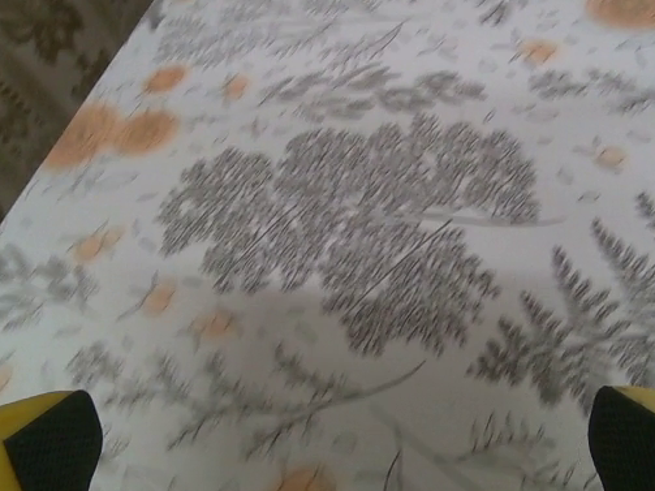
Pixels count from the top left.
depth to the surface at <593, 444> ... 9 centimetres
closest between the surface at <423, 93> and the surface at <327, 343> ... the surface at <327, 343>
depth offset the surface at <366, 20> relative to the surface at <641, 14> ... 4 centimetres
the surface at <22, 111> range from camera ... 32 centimetres
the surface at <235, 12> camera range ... 29 centimetres
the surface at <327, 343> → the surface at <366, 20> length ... 18 centimetres
